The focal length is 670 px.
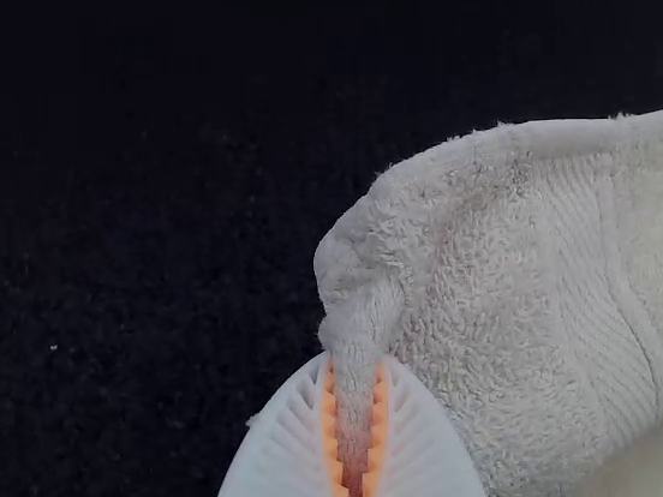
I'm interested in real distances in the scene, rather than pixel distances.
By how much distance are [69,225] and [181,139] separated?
54 mm

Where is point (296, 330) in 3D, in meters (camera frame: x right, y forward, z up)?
(-0.011, 0.209, -0.026)

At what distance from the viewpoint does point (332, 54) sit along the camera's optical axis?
0.27 m

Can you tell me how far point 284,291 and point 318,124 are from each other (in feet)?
0.24

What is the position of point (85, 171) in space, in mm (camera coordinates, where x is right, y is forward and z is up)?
(-91, 228, 29)

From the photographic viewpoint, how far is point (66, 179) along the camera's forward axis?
225 mm

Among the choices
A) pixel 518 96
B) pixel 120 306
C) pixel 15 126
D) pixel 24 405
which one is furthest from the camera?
pixel 518 96

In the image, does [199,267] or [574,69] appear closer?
[199,267]

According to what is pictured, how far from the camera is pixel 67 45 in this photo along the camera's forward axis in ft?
0.85

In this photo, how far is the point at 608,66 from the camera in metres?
0.30

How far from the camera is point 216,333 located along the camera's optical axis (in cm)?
20.5

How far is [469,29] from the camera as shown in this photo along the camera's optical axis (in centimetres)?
29.4

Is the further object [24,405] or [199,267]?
[199,267]

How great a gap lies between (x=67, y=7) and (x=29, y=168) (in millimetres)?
98

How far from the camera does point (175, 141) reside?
0.24 metres

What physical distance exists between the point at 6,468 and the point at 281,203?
134 mm

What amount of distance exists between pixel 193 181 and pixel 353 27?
0.11 m

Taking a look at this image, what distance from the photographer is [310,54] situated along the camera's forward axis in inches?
10.66

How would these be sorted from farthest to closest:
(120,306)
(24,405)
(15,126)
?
(15,126) > (120,306) > (24,405)

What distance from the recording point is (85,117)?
24.1 cm

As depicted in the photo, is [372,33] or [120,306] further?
[372,33]

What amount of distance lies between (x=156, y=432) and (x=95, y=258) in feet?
0.21

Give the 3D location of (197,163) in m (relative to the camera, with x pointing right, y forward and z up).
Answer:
(-0.049, 0.236, 0.031)
